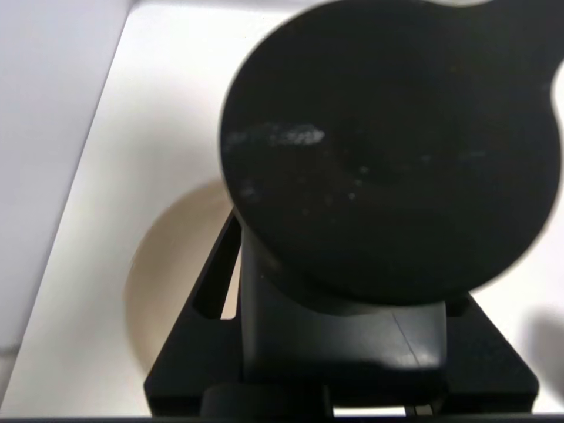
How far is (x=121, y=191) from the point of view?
0.389m

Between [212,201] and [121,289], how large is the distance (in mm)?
121

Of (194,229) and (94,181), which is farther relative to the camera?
(94,181)

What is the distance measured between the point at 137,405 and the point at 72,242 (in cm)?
16.9

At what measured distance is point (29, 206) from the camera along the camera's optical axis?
1.132ft

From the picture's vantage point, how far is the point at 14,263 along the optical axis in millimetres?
339

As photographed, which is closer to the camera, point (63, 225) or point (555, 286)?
point (555, 286)

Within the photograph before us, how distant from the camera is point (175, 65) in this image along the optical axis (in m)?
0.427

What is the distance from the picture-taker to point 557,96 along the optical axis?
37.4 centimetres

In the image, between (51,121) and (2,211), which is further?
(51,121)

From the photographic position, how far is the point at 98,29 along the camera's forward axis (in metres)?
0.400

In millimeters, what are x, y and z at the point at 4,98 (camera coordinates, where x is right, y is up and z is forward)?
(-223, 91, 301)

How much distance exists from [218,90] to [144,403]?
1.040ft

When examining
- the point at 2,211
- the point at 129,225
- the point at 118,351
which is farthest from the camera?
the point at 129,225

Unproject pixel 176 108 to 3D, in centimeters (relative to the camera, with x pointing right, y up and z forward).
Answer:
(-11.5, 11.2, 41.1)

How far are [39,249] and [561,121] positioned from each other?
0.524 m

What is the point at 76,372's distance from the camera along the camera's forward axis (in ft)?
1.125

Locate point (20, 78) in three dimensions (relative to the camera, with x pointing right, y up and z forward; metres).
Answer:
(-0.218, 0.111, 0.312)

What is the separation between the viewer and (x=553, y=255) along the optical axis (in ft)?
1.093

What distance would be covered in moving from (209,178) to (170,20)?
210 millimetres

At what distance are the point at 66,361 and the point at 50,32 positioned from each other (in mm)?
300

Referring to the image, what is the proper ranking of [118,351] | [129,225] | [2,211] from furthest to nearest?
[129,225] > [118,351] > [2,211]

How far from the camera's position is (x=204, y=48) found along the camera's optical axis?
43.0cm
